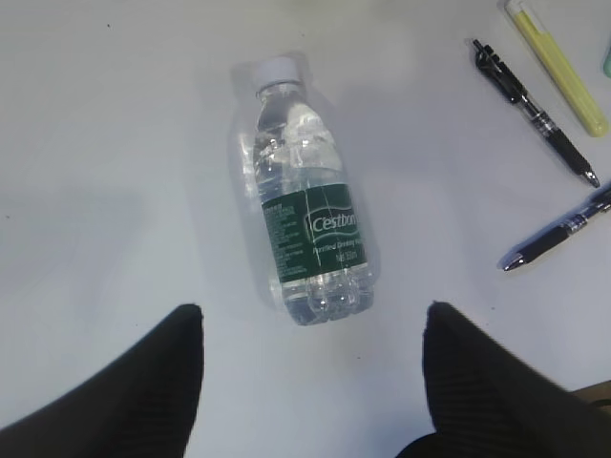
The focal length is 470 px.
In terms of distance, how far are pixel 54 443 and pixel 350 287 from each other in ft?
0.76

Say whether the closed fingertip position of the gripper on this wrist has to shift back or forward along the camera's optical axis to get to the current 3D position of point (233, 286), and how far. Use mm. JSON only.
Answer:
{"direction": "forward", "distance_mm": 215}

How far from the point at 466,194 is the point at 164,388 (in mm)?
308

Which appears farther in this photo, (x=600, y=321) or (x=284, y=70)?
(x=600, y=321)

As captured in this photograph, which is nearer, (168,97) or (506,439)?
(506,439)

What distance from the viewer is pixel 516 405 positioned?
0.246 feet

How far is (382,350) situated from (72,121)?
0.906 feet

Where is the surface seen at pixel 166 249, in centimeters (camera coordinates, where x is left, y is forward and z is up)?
(9.9, 33.4, -2.5)

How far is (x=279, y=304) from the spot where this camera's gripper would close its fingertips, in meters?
0.22

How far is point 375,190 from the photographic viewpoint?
13.81 inches

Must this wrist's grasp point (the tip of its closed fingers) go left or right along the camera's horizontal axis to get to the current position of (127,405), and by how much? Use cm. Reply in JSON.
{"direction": "left", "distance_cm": 3.0}

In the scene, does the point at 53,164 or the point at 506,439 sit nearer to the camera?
the point at 506,439

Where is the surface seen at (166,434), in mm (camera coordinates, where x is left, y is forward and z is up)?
(28, 94, -44)

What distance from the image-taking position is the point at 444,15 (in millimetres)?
369

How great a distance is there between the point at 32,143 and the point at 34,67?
0.06 m

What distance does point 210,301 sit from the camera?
13.12 inches

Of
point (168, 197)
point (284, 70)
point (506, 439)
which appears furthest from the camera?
point (168, 197)

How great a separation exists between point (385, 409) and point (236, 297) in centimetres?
13.3

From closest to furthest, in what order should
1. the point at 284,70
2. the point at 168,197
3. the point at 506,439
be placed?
1. the point at 506,439
2. the point at 284,70
3. the point at 168,197

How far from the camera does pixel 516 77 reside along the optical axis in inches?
14.22

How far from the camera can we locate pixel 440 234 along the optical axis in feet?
1.15

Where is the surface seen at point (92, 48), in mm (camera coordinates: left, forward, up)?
(155, 344, 120)

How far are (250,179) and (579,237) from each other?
0.25 meters

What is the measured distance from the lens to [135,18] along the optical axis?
34.9 centimetres

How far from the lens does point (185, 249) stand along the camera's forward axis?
0.34 m

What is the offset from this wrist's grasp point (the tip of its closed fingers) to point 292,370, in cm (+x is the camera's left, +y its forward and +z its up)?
(1.2, 21.2, -7.9)

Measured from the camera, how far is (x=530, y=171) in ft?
1.19
